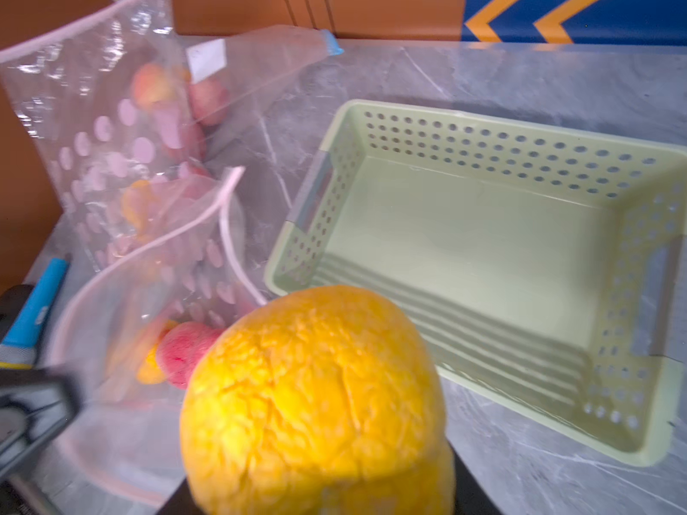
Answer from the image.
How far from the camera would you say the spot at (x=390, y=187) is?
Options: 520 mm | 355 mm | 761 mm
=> 355 mm
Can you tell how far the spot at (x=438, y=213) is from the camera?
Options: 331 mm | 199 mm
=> 331 mm
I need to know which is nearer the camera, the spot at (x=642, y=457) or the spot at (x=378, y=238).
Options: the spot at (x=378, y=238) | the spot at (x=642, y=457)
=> the spot at (x=642, y=457)
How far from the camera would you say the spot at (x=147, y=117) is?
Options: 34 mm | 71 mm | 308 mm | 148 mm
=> 308 mm
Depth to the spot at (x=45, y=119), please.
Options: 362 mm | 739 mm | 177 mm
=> 362 mm
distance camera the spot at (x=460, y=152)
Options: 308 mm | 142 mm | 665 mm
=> 308 mm
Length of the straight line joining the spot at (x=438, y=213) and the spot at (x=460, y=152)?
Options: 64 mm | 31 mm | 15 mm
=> 64 mm
